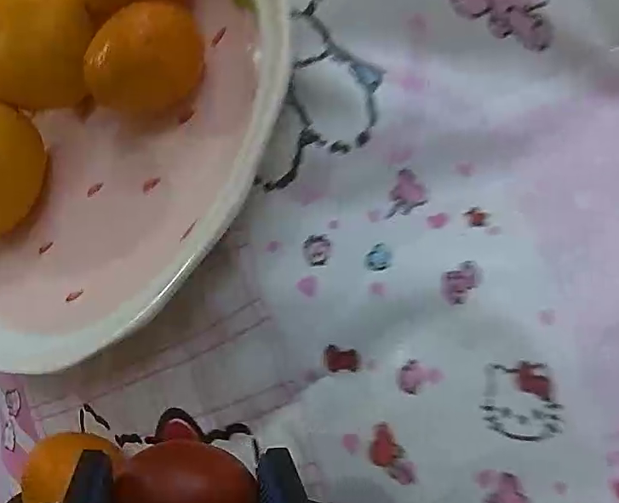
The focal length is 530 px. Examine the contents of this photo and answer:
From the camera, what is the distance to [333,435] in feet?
0.410

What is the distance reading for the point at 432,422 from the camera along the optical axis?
0.114 meters

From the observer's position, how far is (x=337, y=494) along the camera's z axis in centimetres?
11.9

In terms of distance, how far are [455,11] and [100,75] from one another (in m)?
0.114

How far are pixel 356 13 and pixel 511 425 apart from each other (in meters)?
0.119

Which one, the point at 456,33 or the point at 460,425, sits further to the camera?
the point at 456,33

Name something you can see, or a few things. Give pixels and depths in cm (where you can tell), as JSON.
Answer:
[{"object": "red tomato", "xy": [187, 500], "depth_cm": 10.5}, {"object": "orange", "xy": [62, 470]}, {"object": "plate", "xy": [249, 125]}]

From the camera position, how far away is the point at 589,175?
4.73 inches

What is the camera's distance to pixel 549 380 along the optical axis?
0.348 ft

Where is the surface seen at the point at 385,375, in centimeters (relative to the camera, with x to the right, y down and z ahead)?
(1.9, 2.9, 12.3)

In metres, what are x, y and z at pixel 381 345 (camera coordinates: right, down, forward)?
(0.018, 0.022, 0.125)

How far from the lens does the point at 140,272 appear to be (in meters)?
0.164

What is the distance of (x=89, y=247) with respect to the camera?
186mm

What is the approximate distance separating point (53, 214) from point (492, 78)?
173mm

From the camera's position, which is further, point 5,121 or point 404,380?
point 5,121

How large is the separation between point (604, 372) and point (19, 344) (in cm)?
17.9

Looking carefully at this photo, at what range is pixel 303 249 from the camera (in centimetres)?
14.3

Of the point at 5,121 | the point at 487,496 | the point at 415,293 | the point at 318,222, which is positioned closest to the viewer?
the point at 487,496
